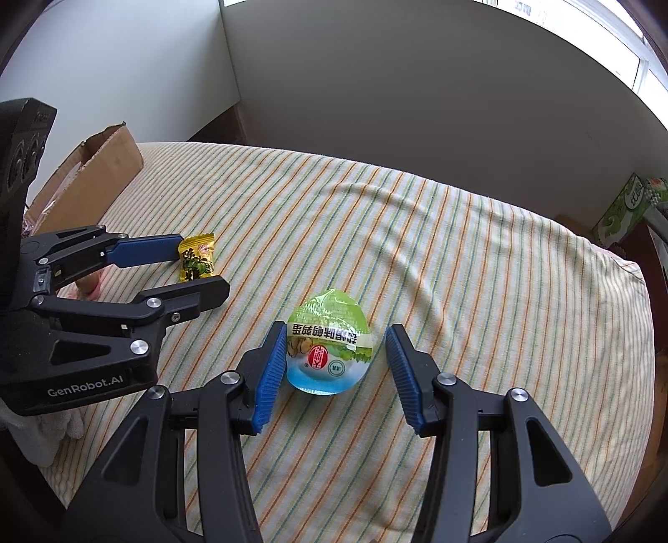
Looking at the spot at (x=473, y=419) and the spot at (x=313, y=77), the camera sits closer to the spot at (x=473, y=419).
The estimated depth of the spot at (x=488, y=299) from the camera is 12.8 centimetres.
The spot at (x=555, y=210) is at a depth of 48.0 centimetres.
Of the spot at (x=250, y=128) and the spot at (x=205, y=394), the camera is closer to the spot at (x=205, y=394).
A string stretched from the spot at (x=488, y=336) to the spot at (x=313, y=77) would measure 61.4 centimetres.
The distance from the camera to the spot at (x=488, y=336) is 11.7 centimetres.
